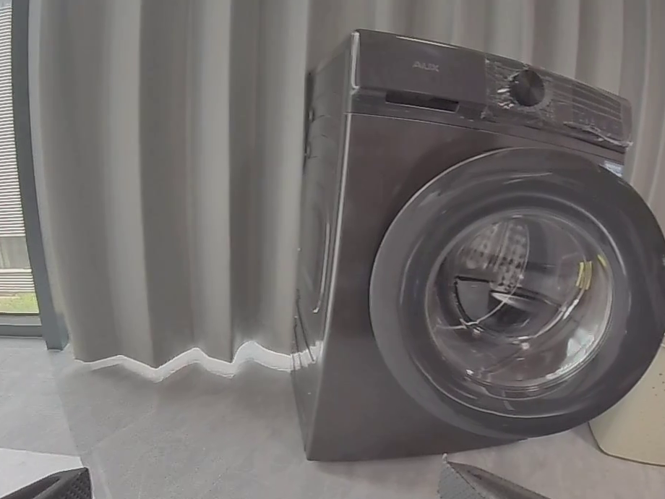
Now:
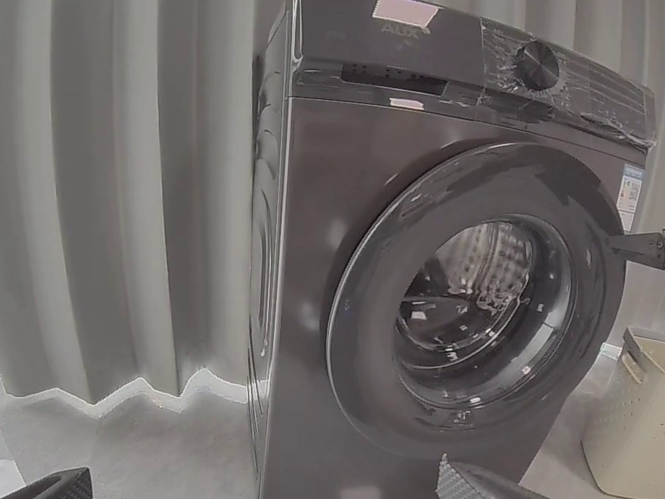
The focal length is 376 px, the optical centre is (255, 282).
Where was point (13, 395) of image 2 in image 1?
[81, 360]
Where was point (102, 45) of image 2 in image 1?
[178, 59]
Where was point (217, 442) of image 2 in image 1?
[265, 399]
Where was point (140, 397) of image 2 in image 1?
[195, 364]
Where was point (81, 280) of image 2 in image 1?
[154, 256]
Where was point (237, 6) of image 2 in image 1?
[291, 31]
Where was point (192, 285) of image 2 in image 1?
[247, 263]
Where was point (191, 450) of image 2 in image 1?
[244, 405]
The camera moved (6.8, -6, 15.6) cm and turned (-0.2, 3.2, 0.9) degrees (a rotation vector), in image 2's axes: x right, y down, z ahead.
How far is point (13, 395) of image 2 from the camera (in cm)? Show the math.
In image 1: (81, 360)
Lens distortion: too large to triangulate
Depth ~ 88.3 cm
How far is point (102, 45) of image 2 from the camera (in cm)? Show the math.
In image 1: (178, 59)
Lens distortion: too large to triangulate
Depth ~ 64.0 cm
